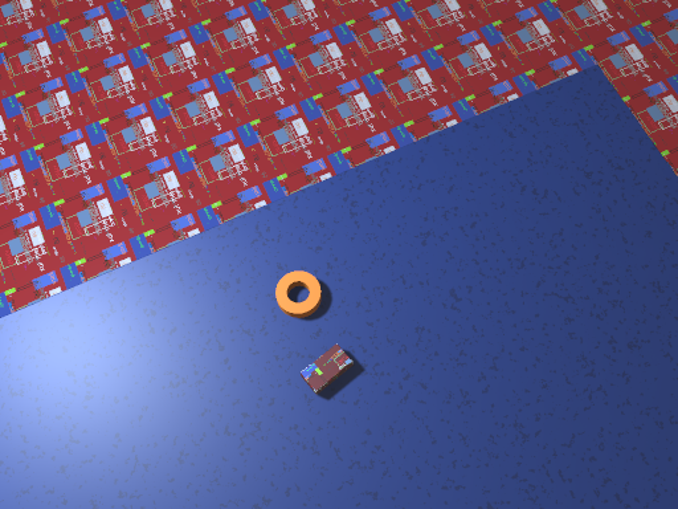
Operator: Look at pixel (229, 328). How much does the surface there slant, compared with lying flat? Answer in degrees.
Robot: 0°
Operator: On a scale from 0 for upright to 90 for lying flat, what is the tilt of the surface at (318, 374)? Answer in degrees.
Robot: 90°
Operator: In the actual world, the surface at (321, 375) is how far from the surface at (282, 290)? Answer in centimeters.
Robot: 13.3 cm
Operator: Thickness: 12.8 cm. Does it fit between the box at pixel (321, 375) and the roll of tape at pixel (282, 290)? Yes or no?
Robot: No
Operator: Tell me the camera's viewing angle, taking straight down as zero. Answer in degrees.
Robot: 23°
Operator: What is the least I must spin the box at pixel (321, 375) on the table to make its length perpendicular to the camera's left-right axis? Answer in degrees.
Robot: 55°
